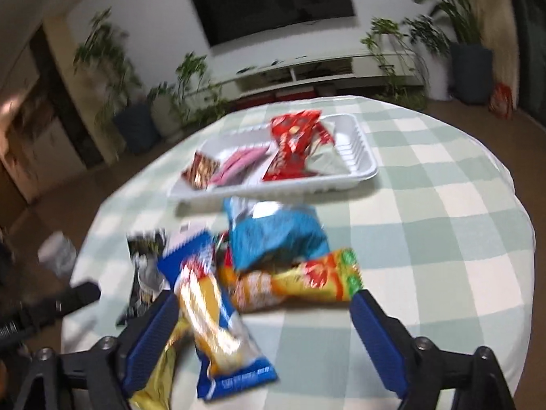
Prompt: Across the image, toward the blue cake-roll packet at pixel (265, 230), which way does the white tray at pixel (353, 146) need to go? Left or right?
Response: left

Prompt: Please say whether the blue cake-roll packet is too wide for gripper fingers that open to 2.8 cm.
Response: yep

Prompt: What vertical direction in the picture is the white tray at pixel (353, 146) from the blue cake-roll packet, up or down?
Response: up

Prompt: The blue cake-roll packet stays put while the white tray at pixel (353, 146) is moved to it. Is that move closer to the camera or farther from the camera?
Response: closer

